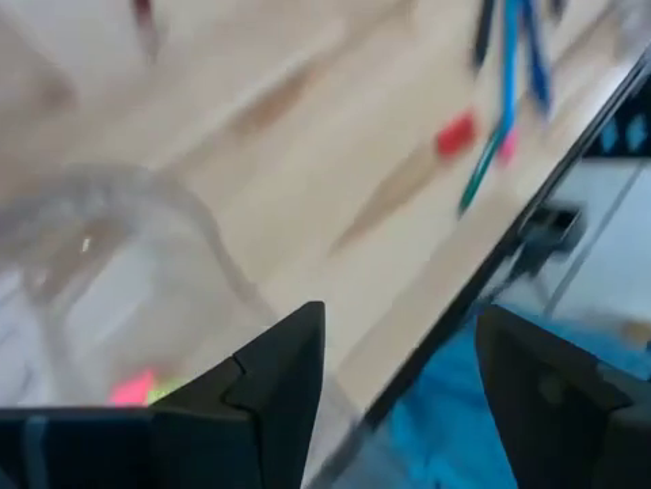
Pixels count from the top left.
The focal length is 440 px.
Estimate depth: point [495, 33].
=> 35.8 centimetres
Please compare point [67, 45] and point [388, 150] and say which is nearer to the camera.
=> point [67, 45]
Depth estimate for point [282, 194], please.
=> 27.4 centimetres
